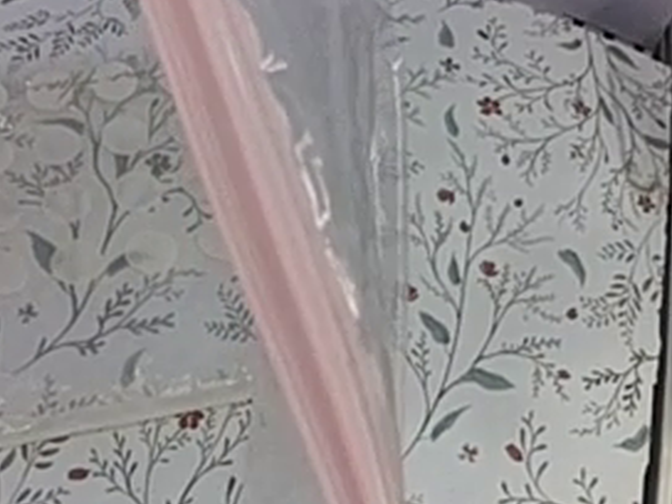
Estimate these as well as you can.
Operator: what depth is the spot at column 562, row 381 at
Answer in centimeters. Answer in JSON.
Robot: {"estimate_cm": 45.8}
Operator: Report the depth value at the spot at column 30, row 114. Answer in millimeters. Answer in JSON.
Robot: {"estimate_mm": 498}
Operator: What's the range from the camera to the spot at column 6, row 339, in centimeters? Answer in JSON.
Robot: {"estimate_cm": 40.8}
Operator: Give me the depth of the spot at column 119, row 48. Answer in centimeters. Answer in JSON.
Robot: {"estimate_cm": 54.6}
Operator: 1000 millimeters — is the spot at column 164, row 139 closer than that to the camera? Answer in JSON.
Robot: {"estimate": true}
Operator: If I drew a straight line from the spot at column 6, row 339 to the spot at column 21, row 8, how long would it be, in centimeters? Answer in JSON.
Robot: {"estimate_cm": 26.6}
